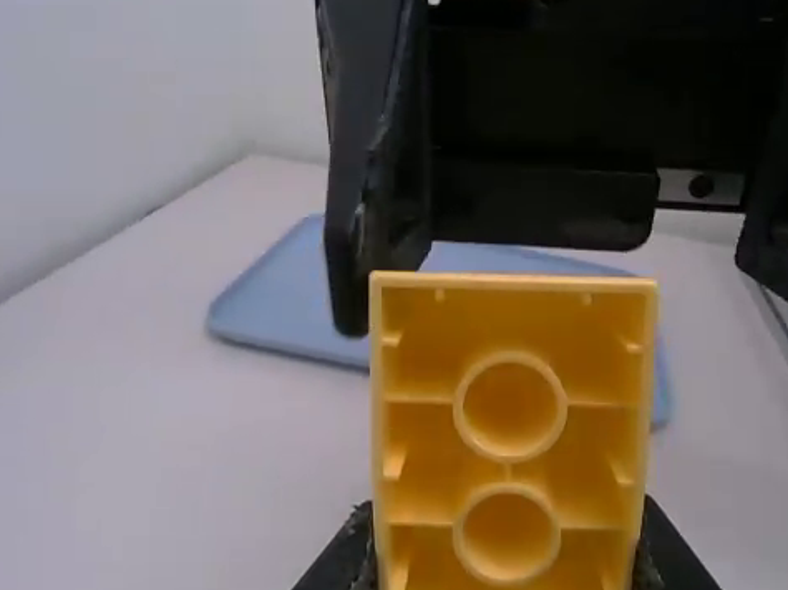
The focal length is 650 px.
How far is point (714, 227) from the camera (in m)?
0.868
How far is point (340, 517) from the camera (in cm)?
37.2
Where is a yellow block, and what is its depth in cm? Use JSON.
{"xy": [508, 459], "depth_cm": 7.6}
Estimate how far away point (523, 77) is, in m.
0.141
